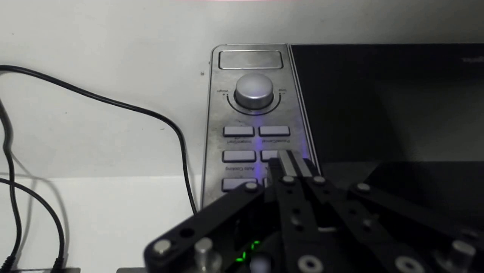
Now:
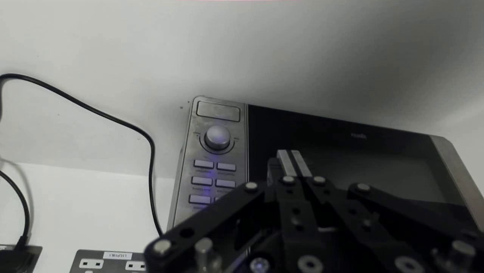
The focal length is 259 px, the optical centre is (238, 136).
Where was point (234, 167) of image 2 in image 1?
[287, 129]
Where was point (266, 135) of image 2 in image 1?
[327, 80]
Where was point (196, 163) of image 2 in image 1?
[227, 131]
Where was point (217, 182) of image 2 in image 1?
[264, 155]
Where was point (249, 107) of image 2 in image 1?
[293, 47]
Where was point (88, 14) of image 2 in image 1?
out of view
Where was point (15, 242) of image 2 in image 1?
[51, 266]
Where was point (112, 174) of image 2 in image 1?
[145, 178]
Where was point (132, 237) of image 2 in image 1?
hidden
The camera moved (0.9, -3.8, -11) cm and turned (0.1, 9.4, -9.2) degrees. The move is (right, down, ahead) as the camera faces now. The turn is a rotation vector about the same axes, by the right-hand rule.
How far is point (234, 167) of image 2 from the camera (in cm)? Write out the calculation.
Same point in image 1: (287, 129)
Lens distortion: small
With the camera's turn undone = (287, 129) rotated by (-0.1, -9.4, 9.2) degrees = (245, 134)
Parallax in y = 134 - 167 = -33 px
Pixels from centre = 134 - 136 = -2 px
Depth = (focal length * move down - pixels from centre * move ahead) / parallax = (259 * (-3.8) - (-2) * (-11)) / (-33) = (-984.2 - 22) / (-33) = -1006.2 / (-33) = 30.5 cm
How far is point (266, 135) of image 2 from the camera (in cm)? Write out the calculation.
Same point in image 1: (327, 80)
Lens distortion: small
With the camera's turn undone = (327, 80) rotated by (-0.1, -9.4, 9.2) degrees = (289, 94)
Parallax in y = 94 - 135 = -41 px
Pixels from centre = 94 - 136 = -42 px
Depth = (focal length * move down - pixels from centre * move ahead) / parallax = (259 * (-3.8) - (-42) * (-11)) / (-41) = (-984.2 - 462) / (-41) = -1446.2 / (-41) = 35.3 cm
